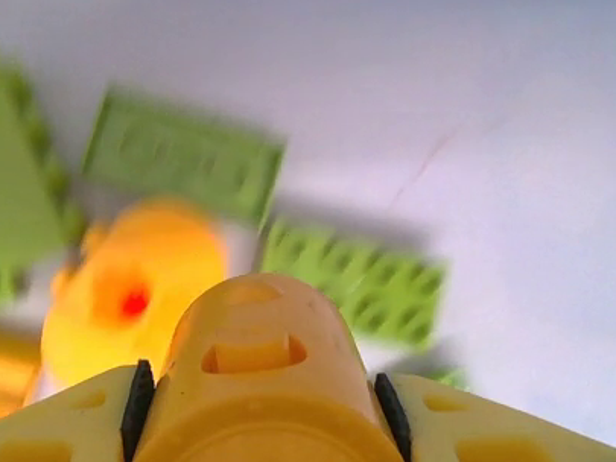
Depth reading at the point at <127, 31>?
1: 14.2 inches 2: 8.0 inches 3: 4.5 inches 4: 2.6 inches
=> 2
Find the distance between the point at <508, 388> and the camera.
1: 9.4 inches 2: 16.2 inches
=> 1
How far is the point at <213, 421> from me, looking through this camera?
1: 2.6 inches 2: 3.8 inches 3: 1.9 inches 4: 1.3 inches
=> 1
